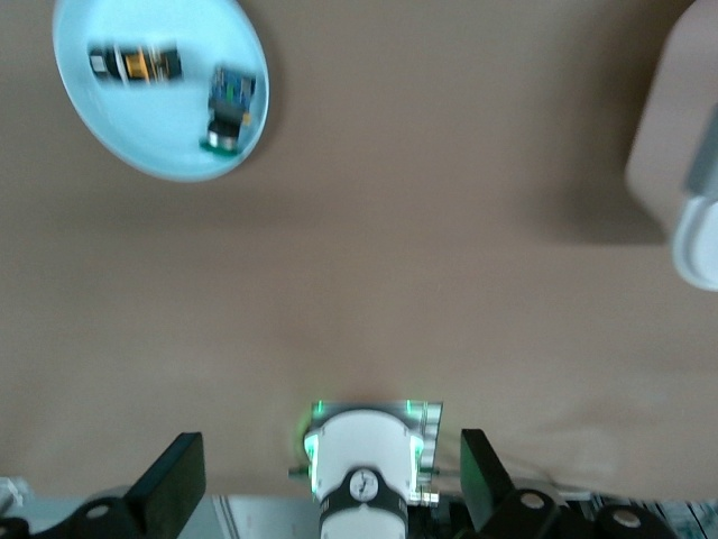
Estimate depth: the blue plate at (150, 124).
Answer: 42cm
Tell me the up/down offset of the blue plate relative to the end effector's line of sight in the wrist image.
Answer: up by 19cm
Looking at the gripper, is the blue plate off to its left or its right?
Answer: left
